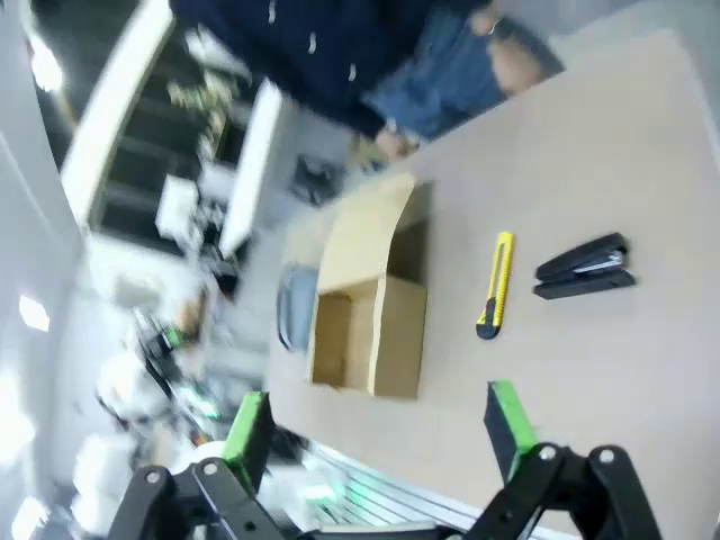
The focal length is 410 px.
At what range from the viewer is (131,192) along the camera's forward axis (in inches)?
210.81

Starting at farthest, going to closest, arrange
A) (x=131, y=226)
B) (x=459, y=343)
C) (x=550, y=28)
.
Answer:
1. (x=131, y=226)
2. (x=550, y=28)
3. (x=459, y=343)

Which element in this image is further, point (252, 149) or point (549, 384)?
point (252, 149)

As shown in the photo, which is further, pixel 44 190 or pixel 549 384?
pixel 44 190

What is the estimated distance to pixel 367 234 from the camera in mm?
705

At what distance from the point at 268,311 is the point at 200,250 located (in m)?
1.608

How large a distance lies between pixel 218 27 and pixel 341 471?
1.056 meters

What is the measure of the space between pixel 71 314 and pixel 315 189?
4413mm

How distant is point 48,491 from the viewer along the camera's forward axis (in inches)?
157.07

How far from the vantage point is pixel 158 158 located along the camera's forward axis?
18.144 ft

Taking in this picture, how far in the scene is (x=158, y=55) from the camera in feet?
16.254

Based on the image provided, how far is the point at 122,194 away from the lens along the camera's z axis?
529.1cm

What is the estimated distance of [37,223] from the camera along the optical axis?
10.064ft

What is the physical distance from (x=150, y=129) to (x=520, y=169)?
6.274 meters

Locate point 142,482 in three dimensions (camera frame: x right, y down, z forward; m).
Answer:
(-0.057, 0.053, 0.087)

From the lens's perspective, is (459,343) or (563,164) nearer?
(563,164)

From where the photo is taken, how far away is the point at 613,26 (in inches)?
46.16

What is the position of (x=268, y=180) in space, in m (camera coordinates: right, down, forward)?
(-0.456, -0.491, 1.946)

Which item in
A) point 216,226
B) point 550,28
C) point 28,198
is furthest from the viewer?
point 216,226

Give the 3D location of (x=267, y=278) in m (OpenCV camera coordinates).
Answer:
(-0.921, -0.009, 3.958)

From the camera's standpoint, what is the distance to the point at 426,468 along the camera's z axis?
55.4cm

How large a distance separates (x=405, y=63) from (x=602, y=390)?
637 mm

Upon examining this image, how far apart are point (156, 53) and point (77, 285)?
3612 millimetres
